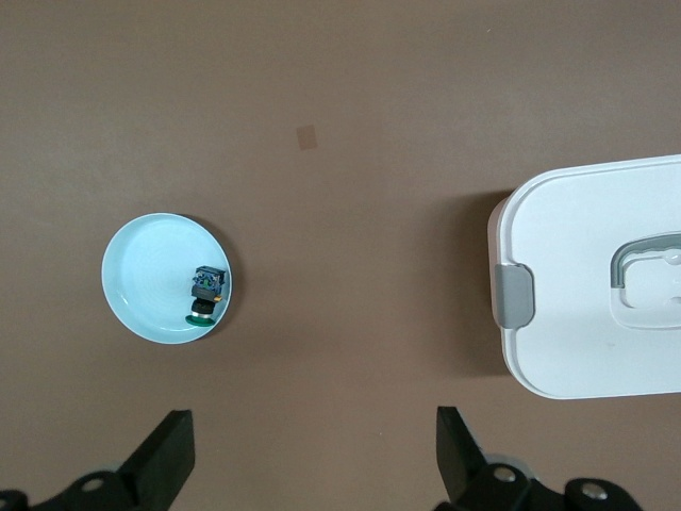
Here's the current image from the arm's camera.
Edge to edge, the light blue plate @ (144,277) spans 7.4 inches.
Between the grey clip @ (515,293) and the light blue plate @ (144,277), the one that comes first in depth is the grey clip.
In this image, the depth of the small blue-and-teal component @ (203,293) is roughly 21.9 inches.
